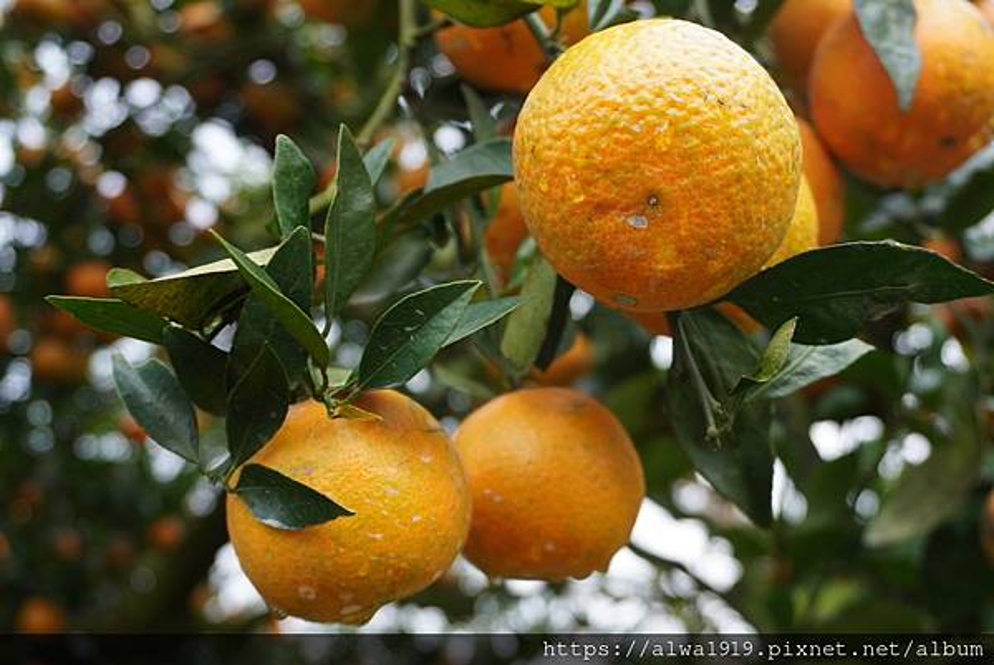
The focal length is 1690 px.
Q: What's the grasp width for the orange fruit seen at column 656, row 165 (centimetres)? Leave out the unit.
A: 7.0
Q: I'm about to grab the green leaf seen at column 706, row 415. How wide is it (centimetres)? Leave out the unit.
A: 2.8
